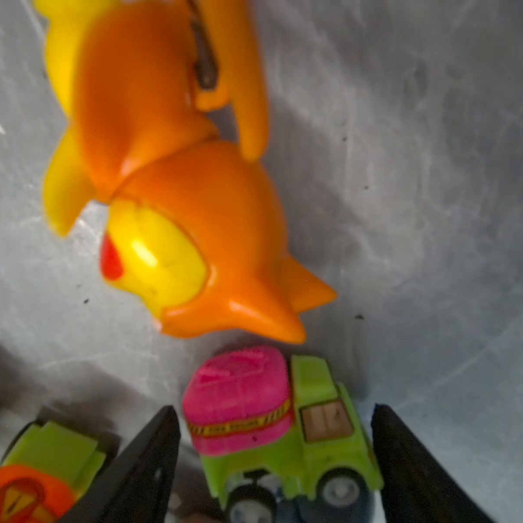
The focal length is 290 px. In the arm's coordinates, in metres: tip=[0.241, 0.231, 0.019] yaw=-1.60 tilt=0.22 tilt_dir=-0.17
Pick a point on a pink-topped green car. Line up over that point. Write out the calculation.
Pink-topped green car: pixel (280, 440)
Going straight down, the gripper lands at: (277, 422)
Gap right in the image ~ 0.001 m
Gap up in the image ~ 0.010 m, ignoring height (the point only appears below the landing spot because of the viewpoint)
Image right, in the arm's axes = (cos(yaw), sin(yaw)) = (cos(-1.60), sin(-1.60)) = (-0.029, -1.000)
Image up, in the arm's axes = (-sin(yaw), cos(yaw)) = (1.000, -0.029)
Move = gap right * image right + gap up * image up = 0.001 * (-0.029, -1.000) + 0.010 * (1.000, -0.029) = (0.010, -0.001) m
Goal = tip + move = (0.241, 0.231) + (0.010, -0.001) = (0.251, 0.230) m
Length of the move = sqrt(0.010**2 + (-0.001)**2) = 0.010 m
Lined up already (within 0.02 m)? 0.010 < 0.02, so yes
